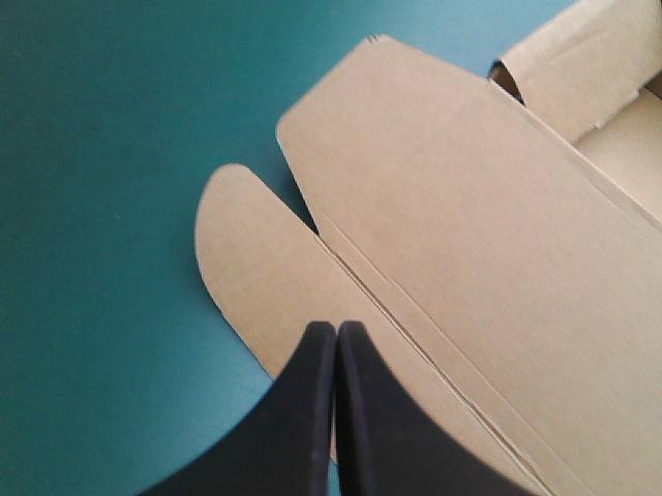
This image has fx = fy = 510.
point (362, 360) z-depth:
98 millimeters
nearer to lens (point (259, 478) / point (126, 396)):
point (259, 478)
depth reading for point (324, 357):
99 millimeters
point (337, 354) depth value:
101 millimeters
distance camera to point (393, 464):
66 millimeters
point (424, 458) distance from viewpoint:
68 millimeters
point (424, 458) to point (337, 354) dist:
35 millimeters
distance point (324, 357) to point (362, 360):
7 millimeters
